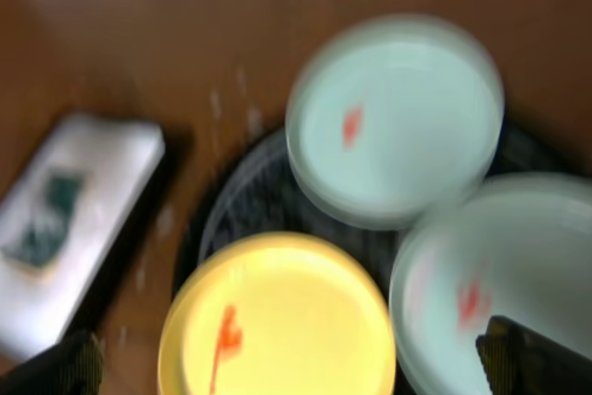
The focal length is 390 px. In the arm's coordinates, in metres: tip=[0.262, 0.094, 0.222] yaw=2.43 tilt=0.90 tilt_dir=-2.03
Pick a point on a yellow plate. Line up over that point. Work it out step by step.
Yellow plate: pixel (277, 346)
Going straight down, the gripper lands at: (371, 382)
Error right in the image ≈ -0.075 m
Error up in the image ≈ 0.027 m
Image right, in the arm's axes = (cos(yaw), sin(yaw)) = (cos(2.43), sin(2.43)) = (-0.757, 0.653)
Image up, in the arm's axes = (-sin(yaw), cos(yaw)) = (-0.653, -0.757)
Move = error right × image right + error up × image up = -0.075 × (-0.757, 0.653) + 0.027 × (-0.653, -0.757) = (0.039, -0.069) m
Target = tip + move = (0.262, 0.094) + (0.039, -0.069) = (0.301, 0.025) m
Length of the move = √(0.039² + (-0.069)²) = 0.079 m
Lined up before moving (within 0.02 m)? 0.079 ≥ 0.02, so no
